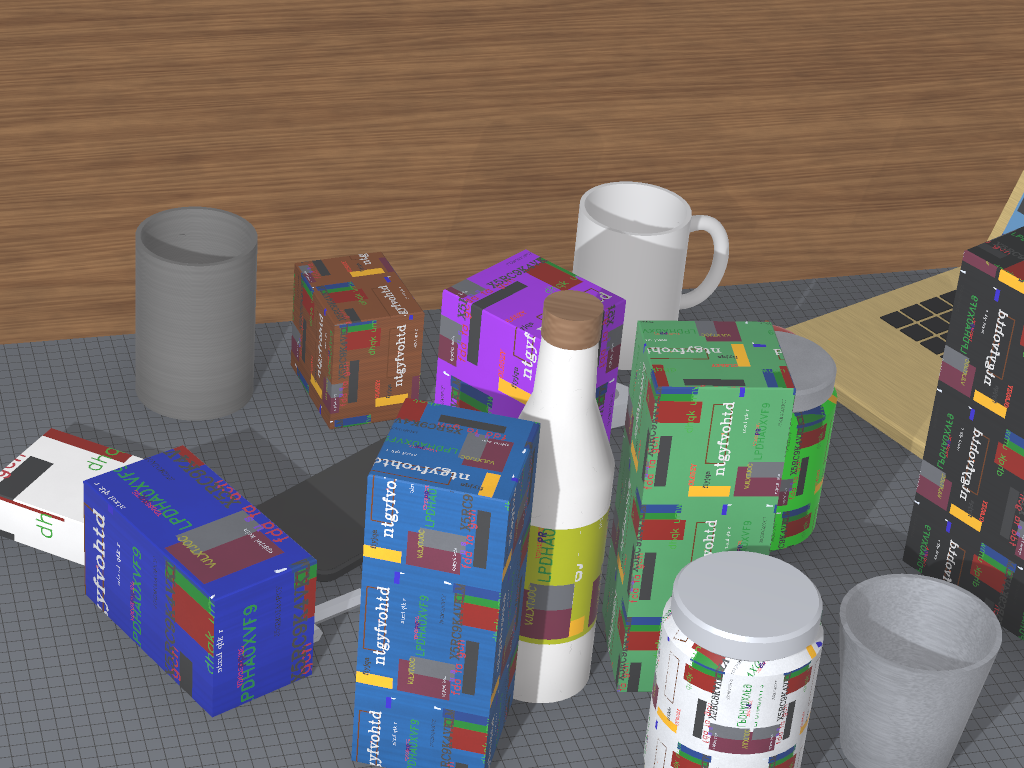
The depth of the mug at pixel 643,252 exceeds that of the box at pixel 691,470 by 0.31 metres.
The straight-line distance between the box at pixel 691,470 and the mug at pixel 643,252 is 0.33 metres.
Looking through the camera, the bottle at pixel 565,504 is about 1.30 metres away.
